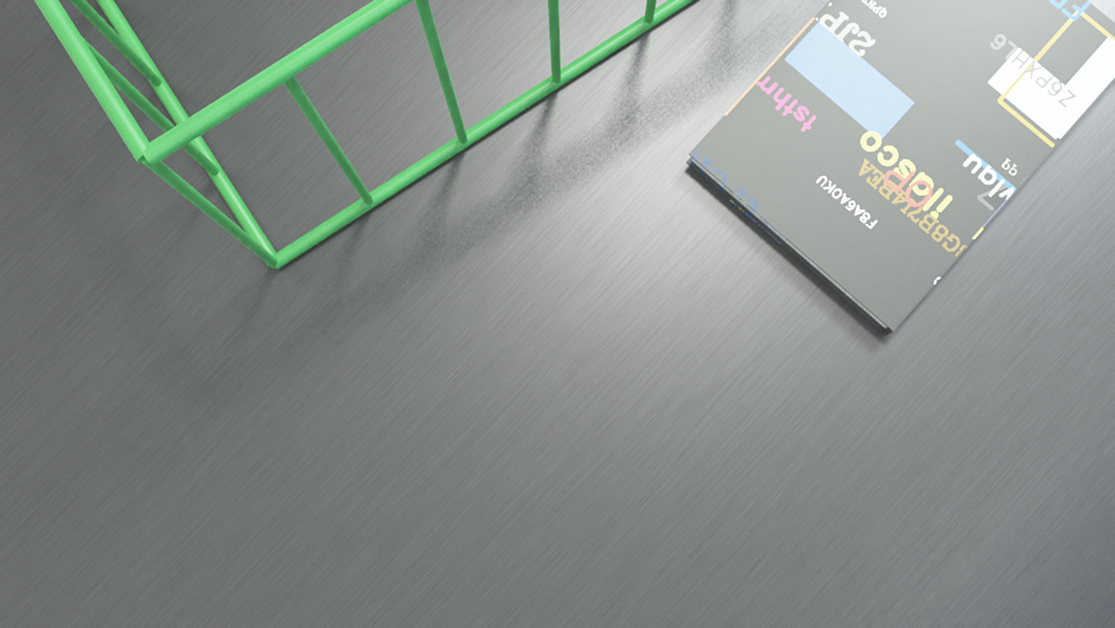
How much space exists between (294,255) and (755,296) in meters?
0.21

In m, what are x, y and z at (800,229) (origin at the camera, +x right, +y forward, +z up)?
(0.108, 0.610, 0.037)

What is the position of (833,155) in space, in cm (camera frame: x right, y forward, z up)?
(12.4, 61.5, 7.1)

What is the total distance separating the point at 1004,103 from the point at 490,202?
23.6 cm

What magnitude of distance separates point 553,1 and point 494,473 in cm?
21.0

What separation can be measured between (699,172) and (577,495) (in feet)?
0.52

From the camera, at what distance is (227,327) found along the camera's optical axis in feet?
2.04

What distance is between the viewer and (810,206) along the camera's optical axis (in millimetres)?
611

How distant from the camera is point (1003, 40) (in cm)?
62.1

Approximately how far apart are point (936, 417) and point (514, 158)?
22.3 cm

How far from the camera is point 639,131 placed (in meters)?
0.63

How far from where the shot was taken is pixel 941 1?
0.62 metres

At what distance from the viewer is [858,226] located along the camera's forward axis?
610 millimetres

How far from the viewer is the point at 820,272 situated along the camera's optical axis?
0.62 metres

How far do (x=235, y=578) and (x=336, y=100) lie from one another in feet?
0.73

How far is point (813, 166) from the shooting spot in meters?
0.61

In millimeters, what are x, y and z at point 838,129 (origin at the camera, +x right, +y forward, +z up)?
(126, 616, 83)

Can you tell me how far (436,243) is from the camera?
62.6 centimetres
